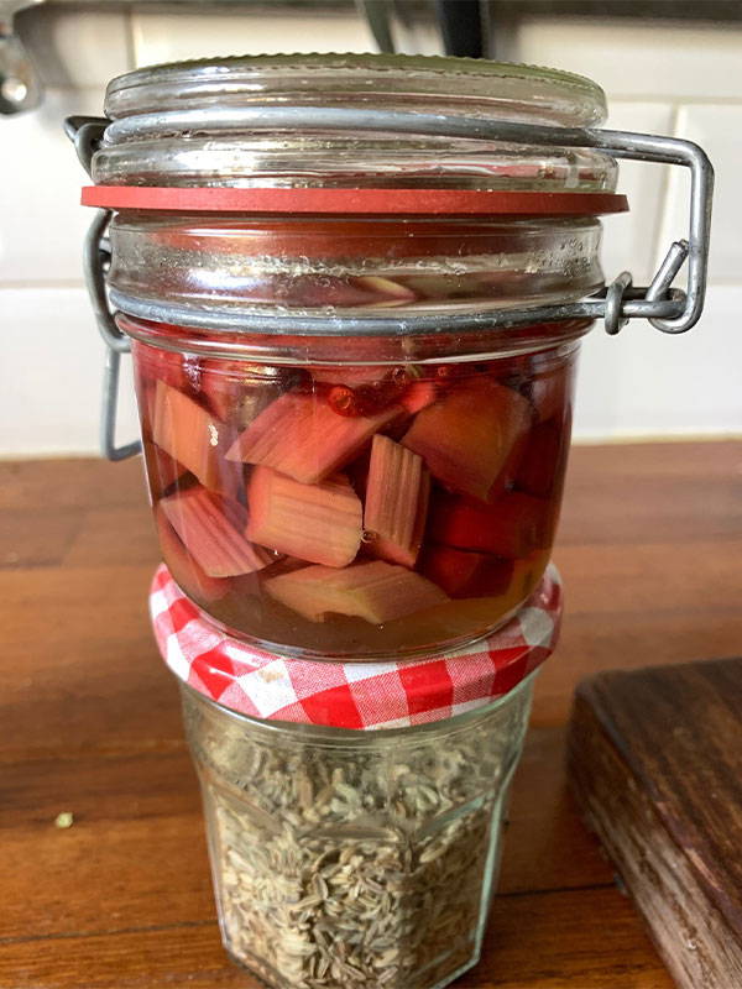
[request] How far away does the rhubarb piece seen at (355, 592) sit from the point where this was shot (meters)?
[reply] Approx. 0.266 m.
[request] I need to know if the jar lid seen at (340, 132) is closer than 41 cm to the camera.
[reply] Yes.
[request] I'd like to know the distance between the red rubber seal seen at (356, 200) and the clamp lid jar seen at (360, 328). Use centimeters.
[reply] Approx. 2.4 cm.
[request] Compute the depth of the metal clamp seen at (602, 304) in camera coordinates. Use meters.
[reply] Approx. 0.263 m.
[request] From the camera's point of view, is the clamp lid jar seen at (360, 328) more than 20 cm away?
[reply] Yes.
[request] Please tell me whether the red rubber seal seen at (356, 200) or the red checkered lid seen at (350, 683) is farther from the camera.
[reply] The red checkered lid.
